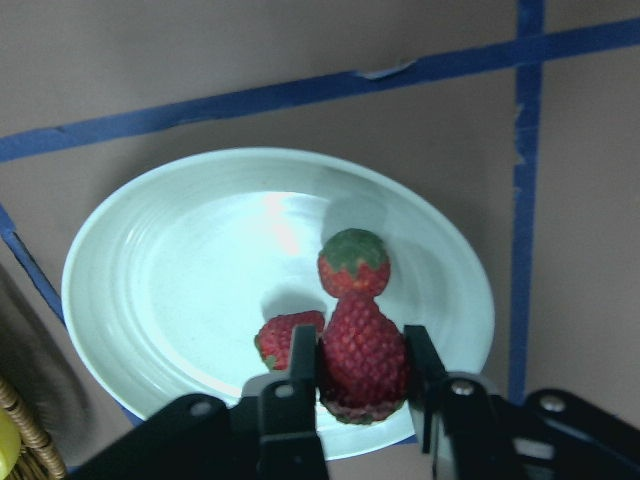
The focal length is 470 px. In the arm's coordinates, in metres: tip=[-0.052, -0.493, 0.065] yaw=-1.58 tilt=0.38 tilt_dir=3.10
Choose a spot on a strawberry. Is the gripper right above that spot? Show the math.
Strawberry: pixel (352, 259)
Spot straight below the gripper: (361, 351)
Error right in the picture ~ -0.002 m
Error up in the picture ~ 0.010 m
Picture right, in the arm's axes = (cos(yaw), sin(yaw)) = (cos(-1.58), sin(-1.58)) = (-0.009, -1.000)
Picture up, in the arm's axes = (-sin(yaw), cos(yaw)) = (1.000, -0.009)
Move = error right * picture right + error up * picture up = -0.002 * (-0.009, -1.000) + 0.010 * (1.000, -0.009) = (0.010, 0.002) m
Goal = tip + move = (-0.052, -0.493) + (0.010, 0.002) = (-0.042, -0.491) m
Length of the move = sqrt(0.010**2 + 0.002**2) = 0.010 m
Lined up (within 0.02 m)? 0.010 < 0.02, so yes
